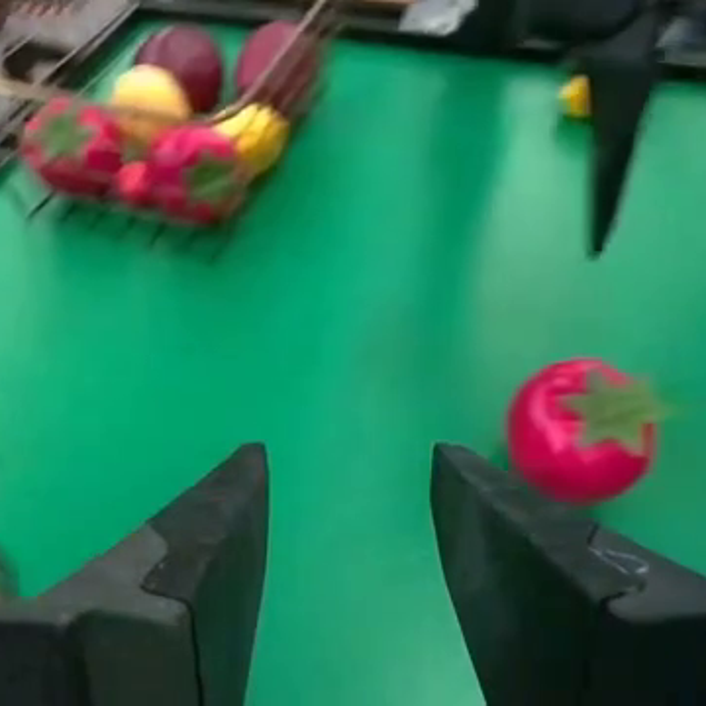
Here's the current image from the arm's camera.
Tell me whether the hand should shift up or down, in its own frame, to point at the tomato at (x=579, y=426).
It's down in the gripper's frame.

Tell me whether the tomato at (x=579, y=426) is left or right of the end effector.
Right for the tomato at (x=579, y=426).

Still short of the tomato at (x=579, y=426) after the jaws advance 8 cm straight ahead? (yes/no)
yes

